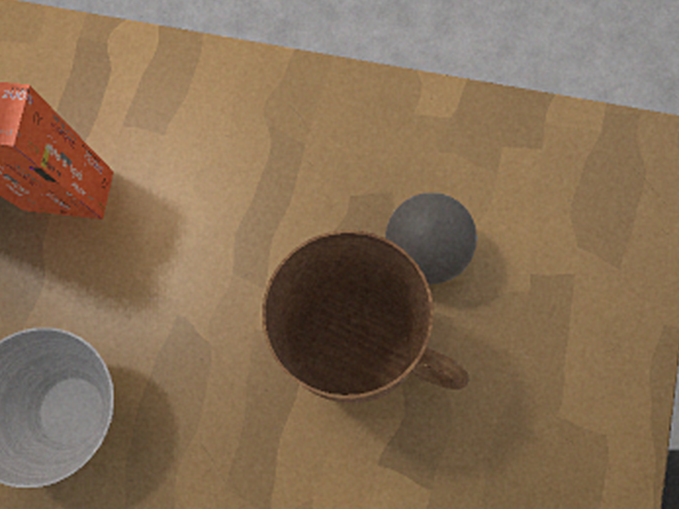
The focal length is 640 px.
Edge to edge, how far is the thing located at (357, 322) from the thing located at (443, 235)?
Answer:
0.013 m
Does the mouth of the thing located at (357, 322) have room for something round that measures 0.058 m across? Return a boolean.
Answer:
true
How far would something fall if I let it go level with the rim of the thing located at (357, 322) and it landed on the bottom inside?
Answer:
0.113 m
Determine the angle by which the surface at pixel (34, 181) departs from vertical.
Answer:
0 deg
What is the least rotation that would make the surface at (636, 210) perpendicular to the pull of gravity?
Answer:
0 deg
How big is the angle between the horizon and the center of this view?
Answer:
72 deg
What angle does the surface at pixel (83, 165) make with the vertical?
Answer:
0 deg
